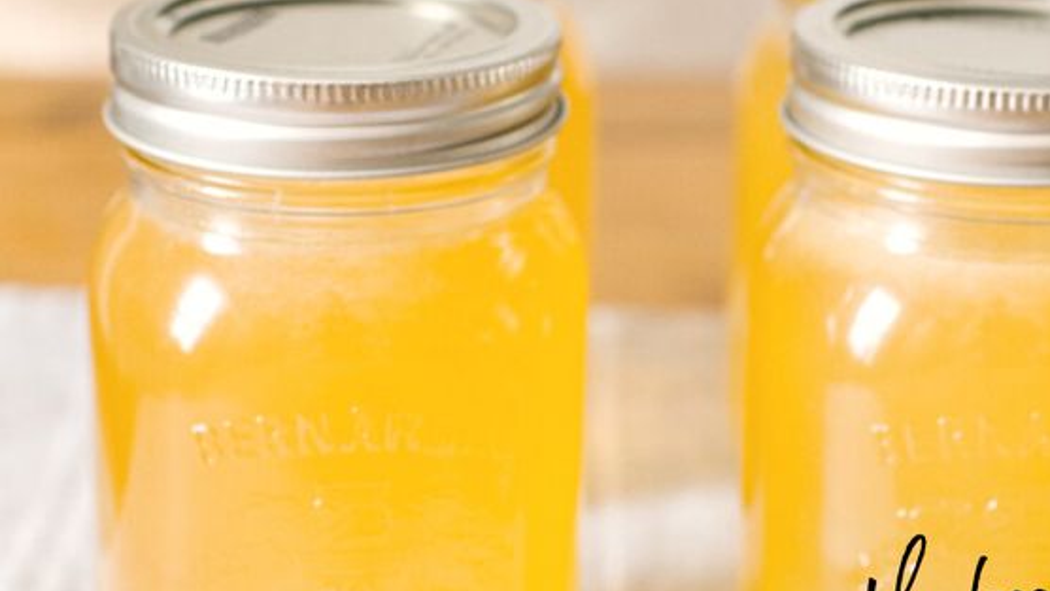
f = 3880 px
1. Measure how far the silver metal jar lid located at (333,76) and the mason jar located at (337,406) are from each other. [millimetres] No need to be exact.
~52 mm
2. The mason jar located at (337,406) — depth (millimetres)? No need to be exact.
~605 mm
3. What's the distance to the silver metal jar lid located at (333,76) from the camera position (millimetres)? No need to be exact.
~599 mm
